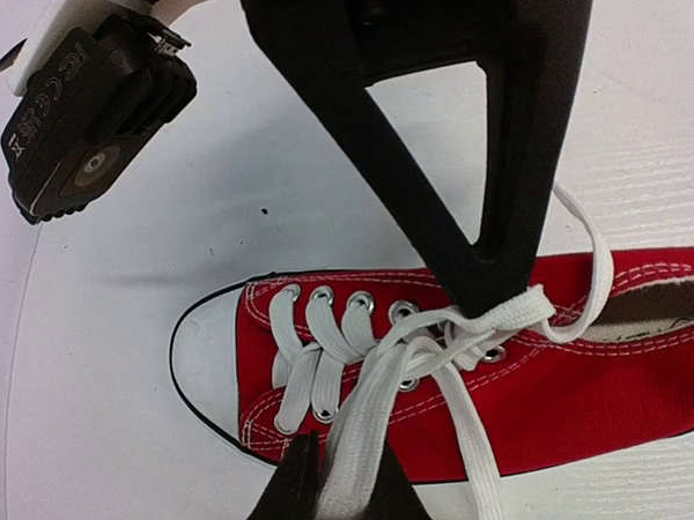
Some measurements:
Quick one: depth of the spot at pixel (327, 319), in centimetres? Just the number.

12.9

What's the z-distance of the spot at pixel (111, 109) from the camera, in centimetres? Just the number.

6.6

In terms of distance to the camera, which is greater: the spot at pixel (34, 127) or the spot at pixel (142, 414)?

spot at pixel (142, 414)

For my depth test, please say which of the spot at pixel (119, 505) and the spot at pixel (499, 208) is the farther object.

spot at pixel (119, 505)

